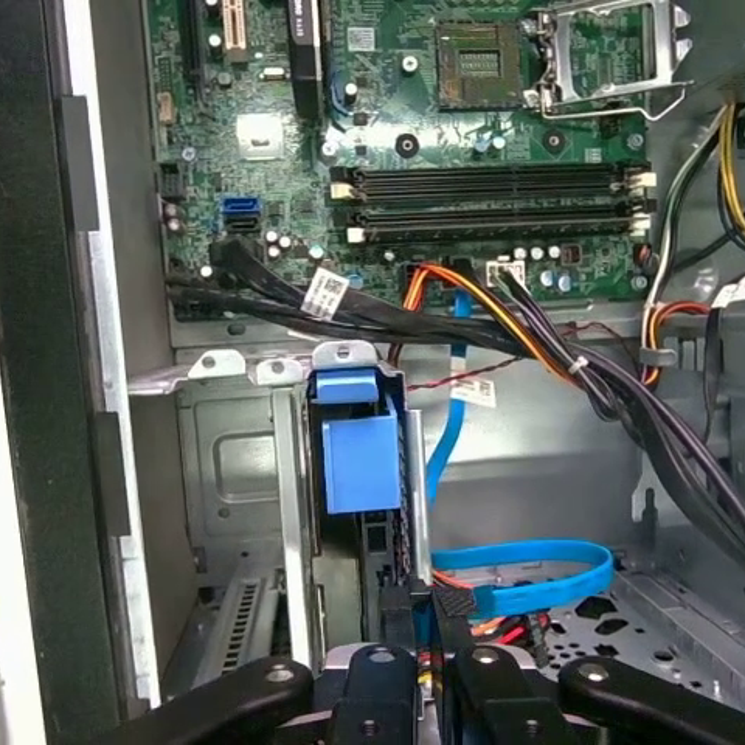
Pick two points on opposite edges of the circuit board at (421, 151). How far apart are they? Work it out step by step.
Actual span: about 24.3 cm
Endpoints: (157, 151), (643, 151)
Apparent span = 643 - 157 = 486 px
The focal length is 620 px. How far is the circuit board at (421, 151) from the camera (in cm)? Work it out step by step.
Distance = focal length * actual span / apparent span = 620 * 24.3 / 486 = 31.0 cm
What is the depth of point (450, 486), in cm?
33.9
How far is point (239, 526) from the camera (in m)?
0.32
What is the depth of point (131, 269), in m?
0.24
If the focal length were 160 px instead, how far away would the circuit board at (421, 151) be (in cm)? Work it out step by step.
Distance = focal length * actual span / apparent span = 160 * 24.3 / 486 = 8.0 cm
